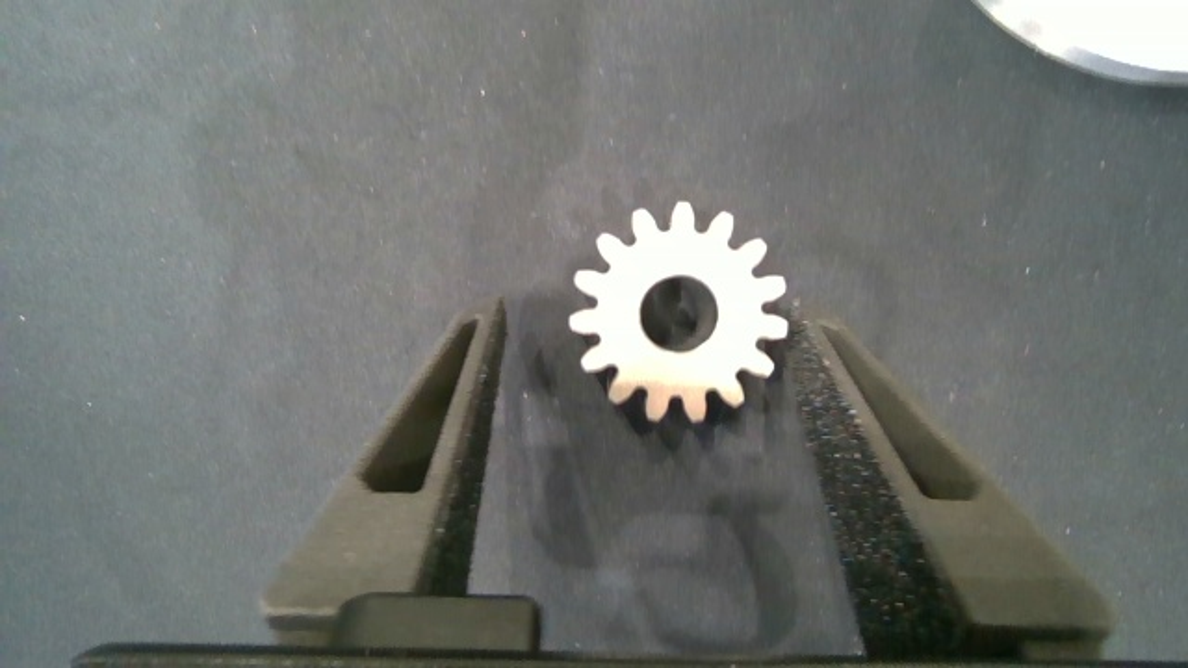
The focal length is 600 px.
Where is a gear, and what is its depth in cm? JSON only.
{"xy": [678, 253], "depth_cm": 11.3}
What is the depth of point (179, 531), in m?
0.144
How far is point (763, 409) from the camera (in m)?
0.145
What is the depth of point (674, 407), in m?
0.144
